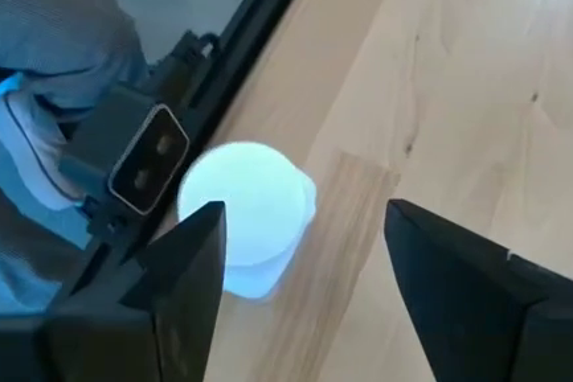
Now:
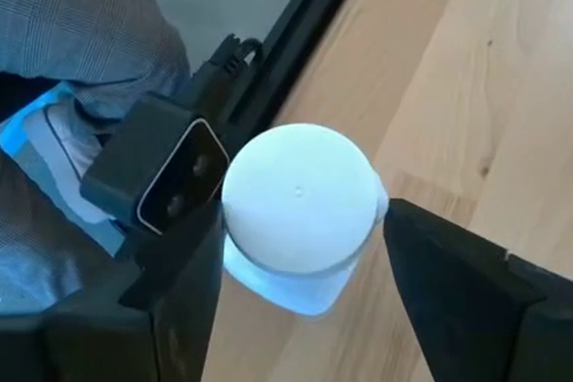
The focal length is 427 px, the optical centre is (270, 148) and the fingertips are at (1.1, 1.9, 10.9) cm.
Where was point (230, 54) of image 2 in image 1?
[189, 48]
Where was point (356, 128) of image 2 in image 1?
[301, 112]
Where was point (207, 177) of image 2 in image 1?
[169, 155]
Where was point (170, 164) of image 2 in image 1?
[137, 144]
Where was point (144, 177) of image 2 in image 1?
[114, 155]
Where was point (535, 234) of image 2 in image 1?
[445, 202]
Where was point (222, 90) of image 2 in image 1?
[182, 79]
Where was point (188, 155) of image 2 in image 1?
[152, 136]
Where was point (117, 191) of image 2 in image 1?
[90, 166]
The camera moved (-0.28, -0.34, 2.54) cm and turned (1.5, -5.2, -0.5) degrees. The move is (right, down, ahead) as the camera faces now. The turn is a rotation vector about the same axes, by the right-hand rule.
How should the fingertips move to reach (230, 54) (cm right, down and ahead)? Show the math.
Same point in image 1: (189, 48)
Lens distortion: small
Corrected for the turn = (189, 48) rotated by (-1.5, 5.2, 0.5) degrees = (230, 60)
Disparity in y = 60 − 54 = 6 px, too small to triangulate
Depth by eye ≈ 17.8 cm
Right of the camera = (x − centre x) × depth / focal length = (230 − 270) × 17.8 / 427 = -1.7 cm
Down from the camera = (y − centre y) × depth / focal length = (54 − 148) × 17.8 / 427 = -3.9 cm
Offset = (right, down, depth) − fingertips = (-1.7, -3.9, 17.8) − (1.1, 1.9, 10.9) = (-2.8, -5.8, 6.9) cm
Would the fingertips close on that exact spot? no
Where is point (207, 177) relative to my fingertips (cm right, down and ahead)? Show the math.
Same point in image 1: (169, 155)
Lens distortion: small
Corrected for the turn = (169, 155) rotated by (-1.5, 5.2, 0.5) degrees = (209, 165)
Disparity in y = 165 − 177 = -12 px
Pixels from centre = 165 − 148 = 17 px
Depth = (focal length × move down − pixels from centre × move ahead) / disparity = (427 × (-0.34) − 17 × 2.54) / (-12) = (-145.18 − 43.18) / (-12) = -188.36 / (-12) = 15.7 cm
Right of the camera = (x − centre x) × depth / focal length = (207 − 270) × 15.7 / 427 = -2.3 cm
Down from the camera = (y − centre y) × depth / focal length = (177 − 148) × 15.7 / 427 = 1.1 cm
Offset = (right, down, depth) − fingertips = (-2.3, 1.1, 15.7) − (1.1, 1.9, 10.9) = (-3.4, -0.8, 4.8) cm
Would the fingertips close on that exact spot? no
